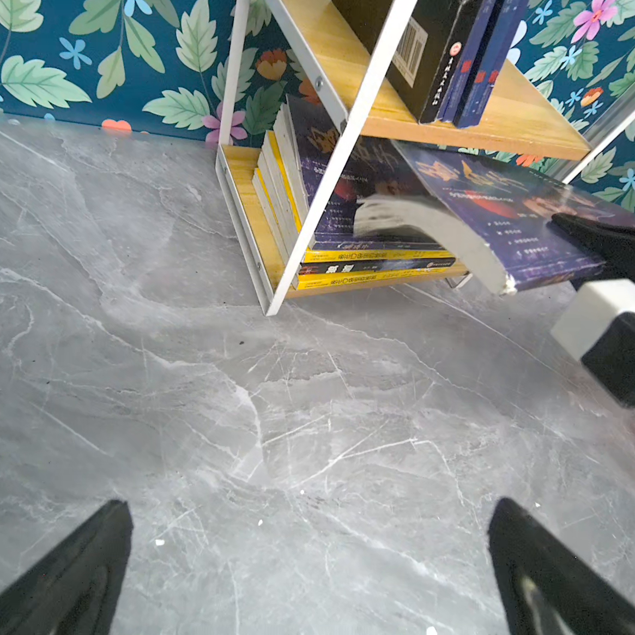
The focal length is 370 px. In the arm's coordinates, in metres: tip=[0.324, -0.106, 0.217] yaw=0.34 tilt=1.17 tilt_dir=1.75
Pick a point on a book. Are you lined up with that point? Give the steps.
Book: at (488, 204)
Where the gripper would land if lowered vertically: (202, 586)
Offset right in the picture ≈ 0.123 m
Offset up in the picture ≈ 0.176 m
Picture right, in the arm's axes = (cos(yaw), sin(yaw)) = (cos(0.34), sin(0.34)) = (0.943, 0.333)
Picture up, in the arm's axes = (-sin(yaw), cos(yaw)) = (-0.333, 0.943)
Move = offset right * picture right + offset up * picture up = 0.123 * (0.943, 0.333) + 0.176 * (-0.333, 0.943) = (0.057, 0.207) m
Goal = tip + move = (0.324, -0.106) + (0.057, 0.207) = (0.381, 0.101) m
Length of the move = sqrt(0.057^2 + 0.207^2) = 0.215 m
Lined up (within 0.02 m)? 0.215 >= 0.02, so no
